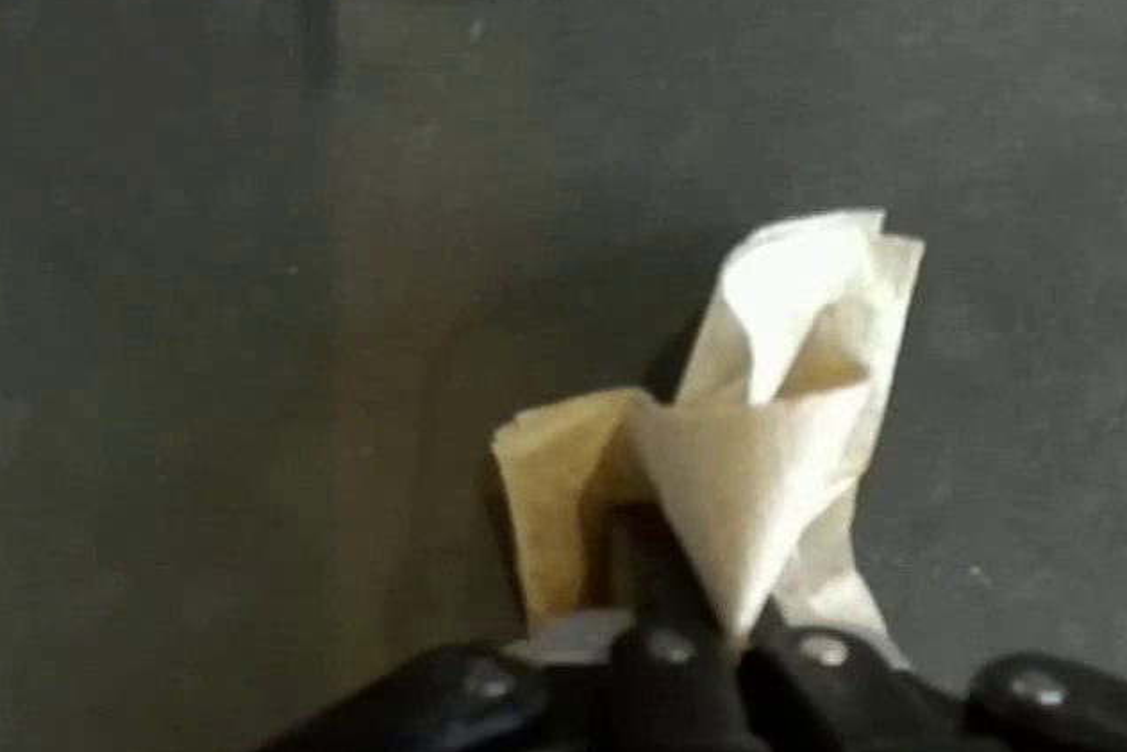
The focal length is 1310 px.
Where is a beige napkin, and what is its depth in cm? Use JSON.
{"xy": [747, 454], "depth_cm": 13.7}
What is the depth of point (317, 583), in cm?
18.7
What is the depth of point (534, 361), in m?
0.177
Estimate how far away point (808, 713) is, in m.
0.117
